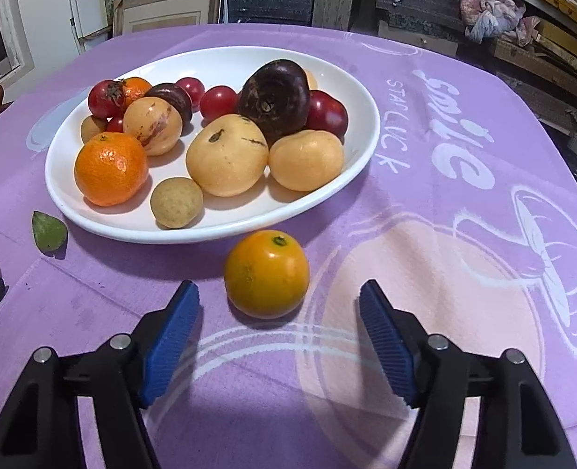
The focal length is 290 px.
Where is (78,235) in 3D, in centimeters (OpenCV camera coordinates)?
(-14.1, 0.4, 15.6)

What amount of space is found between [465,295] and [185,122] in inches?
8.69

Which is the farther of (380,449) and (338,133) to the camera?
(338,133)

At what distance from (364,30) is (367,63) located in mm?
969

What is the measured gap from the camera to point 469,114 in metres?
0.276

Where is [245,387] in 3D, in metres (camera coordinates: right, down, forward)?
(-0.018, 0.068, 0.114)

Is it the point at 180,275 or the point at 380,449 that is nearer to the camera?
the point at 380,449

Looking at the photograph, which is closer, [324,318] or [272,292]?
[272,292]

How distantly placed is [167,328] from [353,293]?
0.303 feet

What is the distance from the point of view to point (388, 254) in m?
0.155

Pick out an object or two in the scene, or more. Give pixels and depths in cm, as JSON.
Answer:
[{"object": "purple printed cloth", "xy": [446, 186], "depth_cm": 19.5}, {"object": "white oval plate", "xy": [208, 228], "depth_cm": 11.8}, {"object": "dark purple fruit", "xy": [274, 97], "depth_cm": 15.1}, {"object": "mandarin", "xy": [111, 168], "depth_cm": 13.5}]

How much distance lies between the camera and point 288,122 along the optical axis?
15.6 centimetres

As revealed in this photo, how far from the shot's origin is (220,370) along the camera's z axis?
118 mm

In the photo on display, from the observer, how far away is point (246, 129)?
143 mm

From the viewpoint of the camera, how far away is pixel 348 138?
186 millimetres

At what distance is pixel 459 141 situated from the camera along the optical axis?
23.4 cm

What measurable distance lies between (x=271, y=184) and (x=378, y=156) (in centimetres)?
9.2

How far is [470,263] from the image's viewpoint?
154mm
